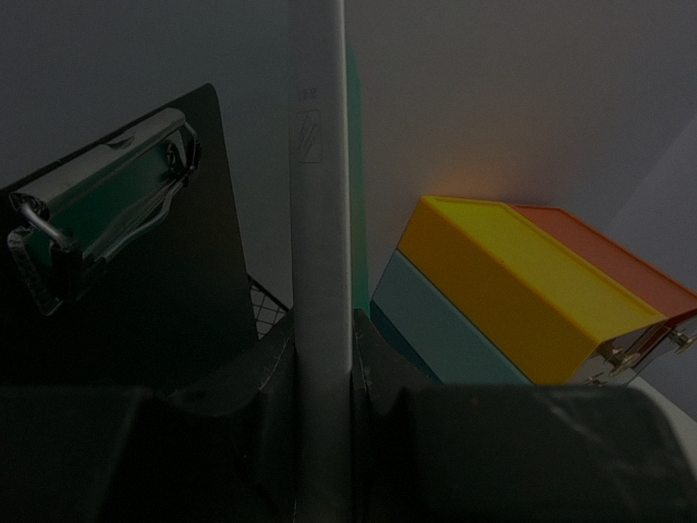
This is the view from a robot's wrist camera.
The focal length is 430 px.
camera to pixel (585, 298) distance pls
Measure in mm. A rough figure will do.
399

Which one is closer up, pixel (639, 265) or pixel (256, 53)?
pixel (256, 53)

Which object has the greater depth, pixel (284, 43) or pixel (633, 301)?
pixel (633, 301)

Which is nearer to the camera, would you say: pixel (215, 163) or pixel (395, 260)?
pixel (215, 163)

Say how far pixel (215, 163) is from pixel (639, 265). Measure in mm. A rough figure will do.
571

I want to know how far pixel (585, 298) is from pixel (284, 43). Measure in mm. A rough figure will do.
342

